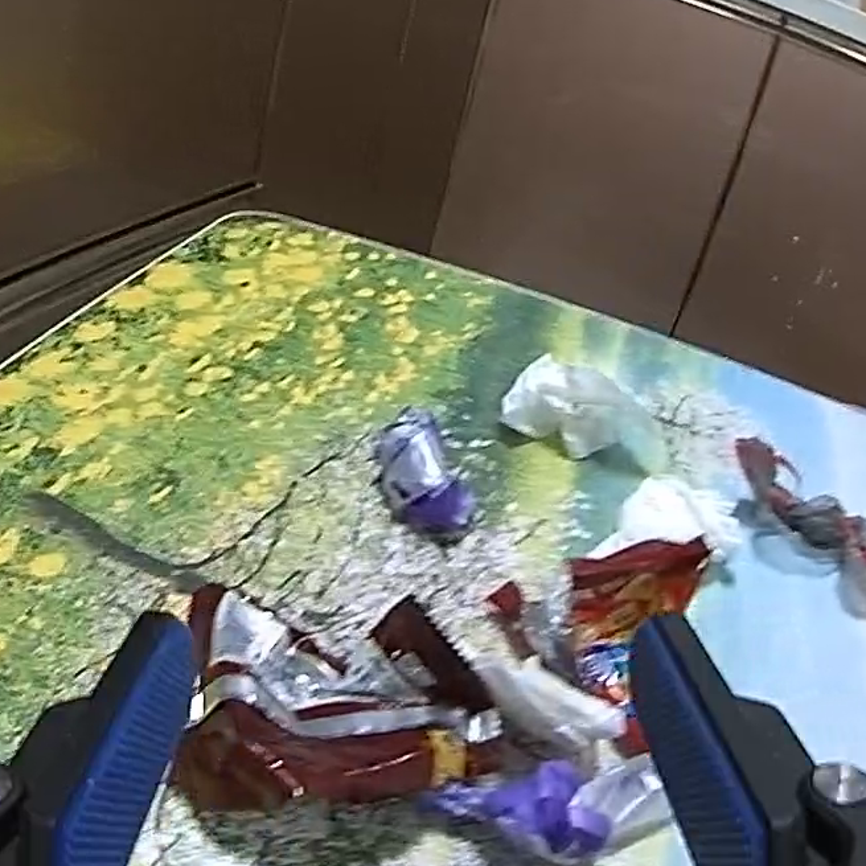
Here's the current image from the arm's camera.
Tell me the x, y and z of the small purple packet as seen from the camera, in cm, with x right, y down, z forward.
(0.2, 2.6, 37.9)

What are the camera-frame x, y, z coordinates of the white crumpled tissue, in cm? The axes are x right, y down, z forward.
(8.7, -0.1, 45.0)

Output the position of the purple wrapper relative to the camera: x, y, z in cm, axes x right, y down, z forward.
(3.9, 12.5, 23.1)

